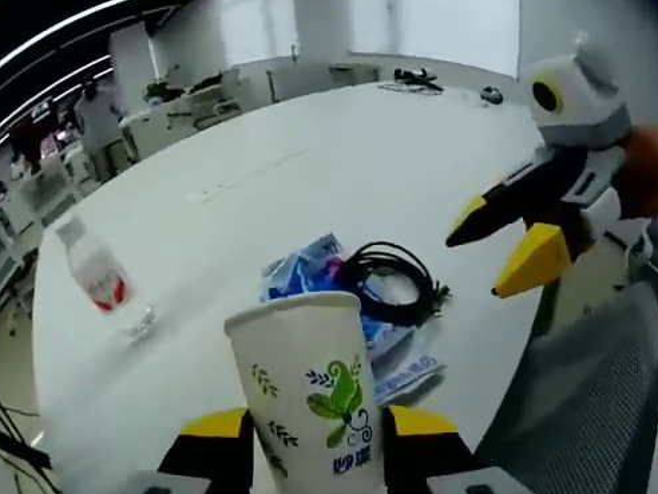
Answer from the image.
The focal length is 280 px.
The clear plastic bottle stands 152 millimetres high.
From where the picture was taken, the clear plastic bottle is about 224 millimetres away.
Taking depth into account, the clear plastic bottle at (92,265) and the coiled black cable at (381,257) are 344 millimetres apart.
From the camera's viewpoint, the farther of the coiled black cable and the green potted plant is the green potted plant.
